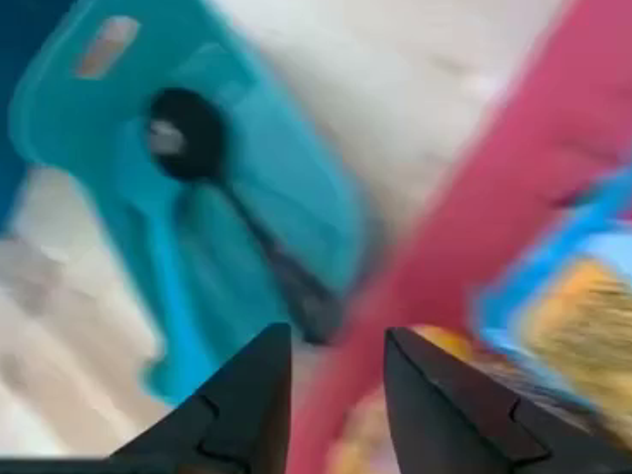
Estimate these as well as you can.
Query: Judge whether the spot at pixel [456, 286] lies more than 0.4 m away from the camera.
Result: No
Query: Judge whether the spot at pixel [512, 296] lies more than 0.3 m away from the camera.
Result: No
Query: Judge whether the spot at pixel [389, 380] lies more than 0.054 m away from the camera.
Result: Yes
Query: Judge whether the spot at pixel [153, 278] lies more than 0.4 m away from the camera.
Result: No
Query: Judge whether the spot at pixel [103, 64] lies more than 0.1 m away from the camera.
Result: Yes
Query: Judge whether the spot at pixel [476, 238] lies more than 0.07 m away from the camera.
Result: Yes
